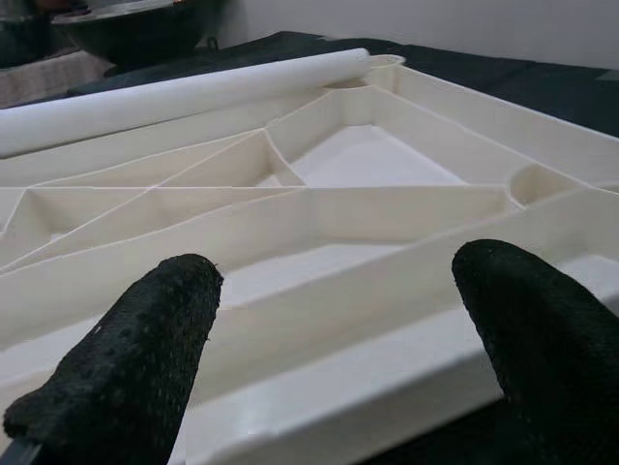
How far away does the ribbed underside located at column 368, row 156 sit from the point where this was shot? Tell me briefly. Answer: Looking through the camera, the ribbed underside located at column 368, row 156 is about 28.6cm away.
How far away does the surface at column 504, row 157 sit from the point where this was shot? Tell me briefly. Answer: Looking through the camera, the surface at column 504, row 157 is about 21.5cm away.
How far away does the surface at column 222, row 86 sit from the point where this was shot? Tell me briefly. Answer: Looking through the camera, the surface at column 222, row 86 is about 29.2cm away.
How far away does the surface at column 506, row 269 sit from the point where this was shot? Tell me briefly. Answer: Looking through the camera, the surface at column 506, row 269 is about 8.0cm away.
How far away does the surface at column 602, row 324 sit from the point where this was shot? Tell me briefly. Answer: Looking through the camera, the surface at column 602, row 324 is about 6.1cm away.
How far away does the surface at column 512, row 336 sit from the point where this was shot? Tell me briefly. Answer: Looking through the camera, the surface at column 512, row 336 is about 7.7cm away.
